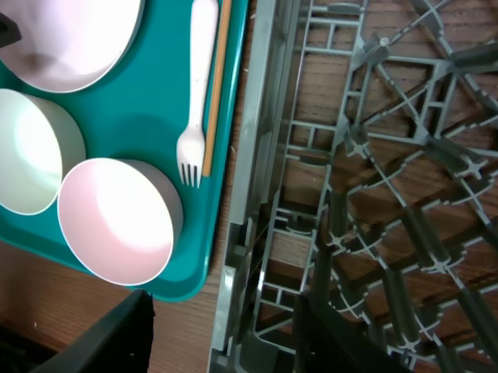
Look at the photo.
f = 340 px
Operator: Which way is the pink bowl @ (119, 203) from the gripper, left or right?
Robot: left
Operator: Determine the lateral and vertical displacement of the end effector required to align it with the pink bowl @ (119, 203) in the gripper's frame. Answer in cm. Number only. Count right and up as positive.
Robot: (-10.4, -8.6)
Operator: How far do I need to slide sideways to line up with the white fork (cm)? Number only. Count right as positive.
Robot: -1.8
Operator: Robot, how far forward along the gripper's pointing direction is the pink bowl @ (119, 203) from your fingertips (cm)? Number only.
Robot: 22.8
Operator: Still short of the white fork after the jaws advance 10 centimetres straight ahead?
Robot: Yes
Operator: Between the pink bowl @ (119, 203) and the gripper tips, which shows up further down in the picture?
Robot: The gripper tips
